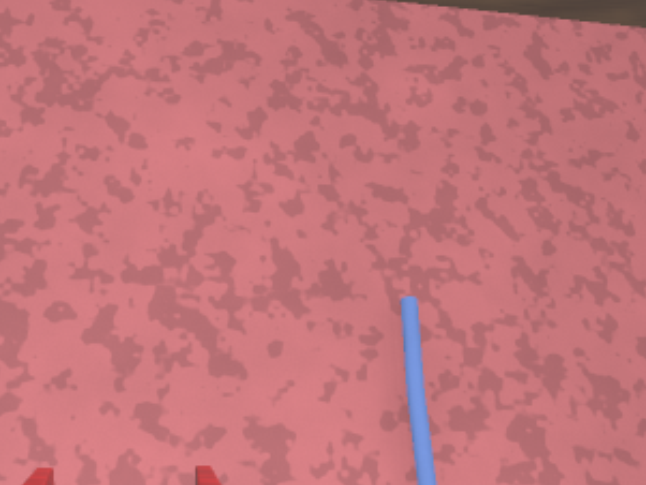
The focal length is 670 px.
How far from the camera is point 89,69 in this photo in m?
0.298

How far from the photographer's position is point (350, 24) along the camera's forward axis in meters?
0.355

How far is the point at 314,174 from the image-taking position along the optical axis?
308mm

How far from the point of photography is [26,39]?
0.295 m

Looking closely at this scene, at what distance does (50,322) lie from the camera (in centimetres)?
24.2

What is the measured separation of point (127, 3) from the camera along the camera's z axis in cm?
32.1

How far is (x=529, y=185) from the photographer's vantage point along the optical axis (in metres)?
0.341
